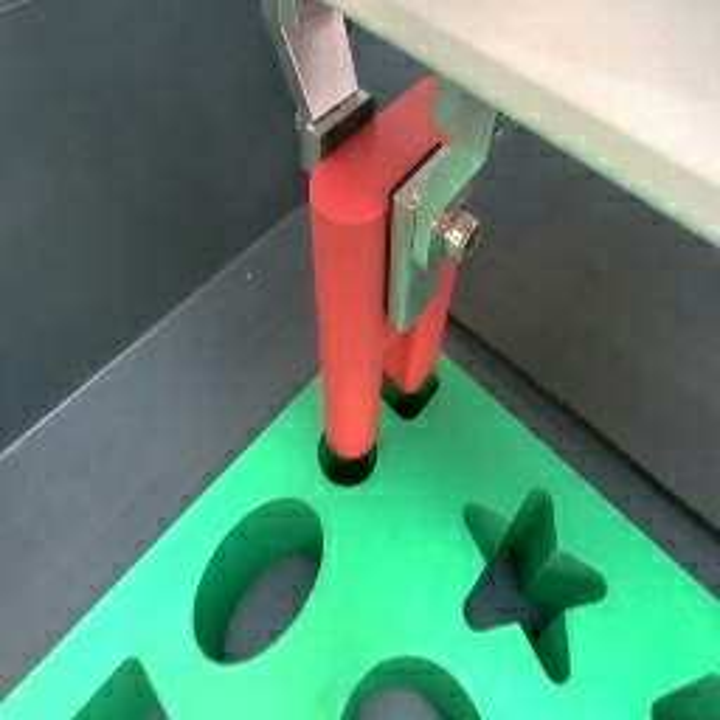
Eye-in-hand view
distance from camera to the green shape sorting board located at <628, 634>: 16.0 centimetres
